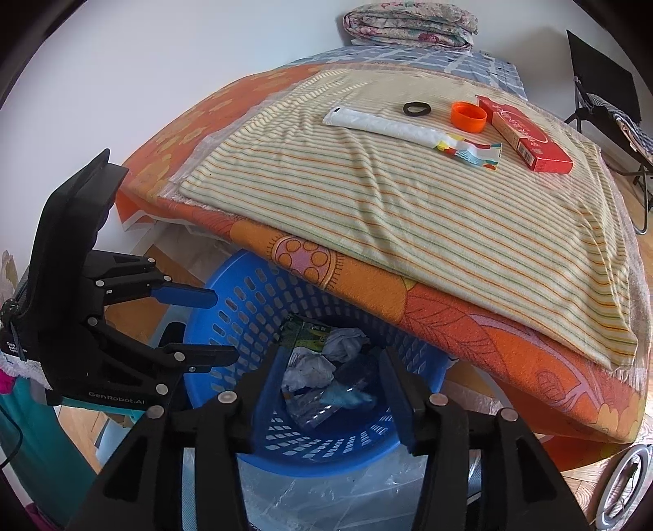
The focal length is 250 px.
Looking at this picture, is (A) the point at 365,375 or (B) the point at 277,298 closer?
(B) the point at 277,298

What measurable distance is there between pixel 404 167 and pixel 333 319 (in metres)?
0.283

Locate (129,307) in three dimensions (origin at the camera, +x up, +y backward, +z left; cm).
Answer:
(-7.6, -62.9, 65.5)

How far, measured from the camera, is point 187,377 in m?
0.196

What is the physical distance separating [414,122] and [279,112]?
20.7 cm

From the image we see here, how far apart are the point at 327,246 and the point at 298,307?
0.225 meters

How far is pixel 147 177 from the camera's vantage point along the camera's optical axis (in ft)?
1.166

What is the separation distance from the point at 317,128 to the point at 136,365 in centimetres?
30.2

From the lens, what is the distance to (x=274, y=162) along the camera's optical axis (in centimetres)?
24.4

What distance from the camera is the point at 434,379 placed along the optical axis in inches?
6.79

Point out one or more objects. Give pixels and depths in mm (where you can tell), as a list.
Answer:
- black ring [416,108]
- orange cap [469,116]: 232 mm
- red box [526,138]
- white wrapper [391,126]: 226 mm
- light blue tube [347,394]: 375 mm
- striped blanket [408,196]: 188 mm

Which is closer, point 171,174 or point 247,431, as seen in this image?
point 247,431

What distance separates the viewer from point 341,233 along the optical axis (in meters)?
0.184

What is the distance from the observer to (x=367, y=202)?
0.190m

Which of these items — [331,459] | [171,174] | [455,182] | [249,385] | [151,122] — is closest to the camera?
[249,385]

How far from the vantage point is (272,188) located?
222mm

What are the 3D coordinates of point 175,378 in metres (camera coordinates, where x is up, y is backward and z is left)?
(-0.053, -0.115, 0.087)

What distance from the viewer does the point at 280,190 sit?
0.719 feet
